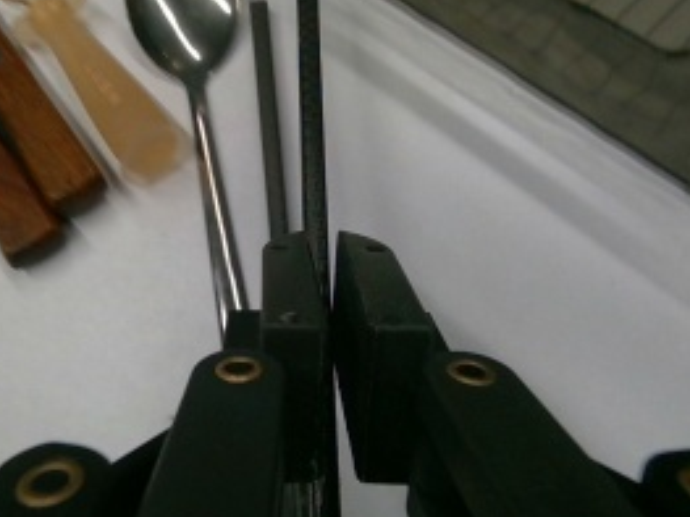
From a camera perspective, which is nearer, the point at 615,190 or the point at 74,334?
the point at 74,334

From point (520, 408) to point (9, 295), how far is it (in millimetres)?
128

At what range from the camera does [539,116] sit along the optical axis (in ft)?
0.570

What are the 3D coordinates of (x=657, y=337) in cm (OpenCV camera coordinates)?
(7.3, 1.8, 14.6)

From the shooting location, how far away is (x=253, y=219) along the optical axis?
0.504 feet

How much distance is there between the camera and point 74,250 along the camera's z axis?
145 millimetres

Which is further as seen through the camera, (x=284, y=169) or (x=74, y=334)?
(x=284, y=169)

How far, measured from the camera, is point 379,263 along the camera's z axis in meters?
0.089

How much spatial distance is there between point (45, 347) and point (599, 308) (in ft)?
0.446

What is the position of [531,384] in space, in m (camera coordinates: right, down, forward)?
(0.042, 0.029, 0.139)

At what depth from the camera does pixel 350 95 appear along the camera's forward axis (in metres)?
0.173

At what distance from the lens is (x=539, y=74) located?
17.3cm

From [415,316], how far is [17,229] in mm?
111

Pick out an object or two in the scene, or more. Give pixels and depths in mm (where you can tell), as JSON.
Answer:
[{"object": "black chopstick", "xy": [313, 80]}, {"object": "clear plastic spoon", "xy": [64, 40]}, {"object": "metal spoon", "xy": [182, 1], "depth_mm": 169}]

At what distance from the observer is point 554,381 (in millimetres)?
140

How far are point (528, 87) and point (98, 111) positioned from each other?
0.127 m

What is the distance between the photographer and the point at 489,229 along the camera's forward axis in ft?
0.512
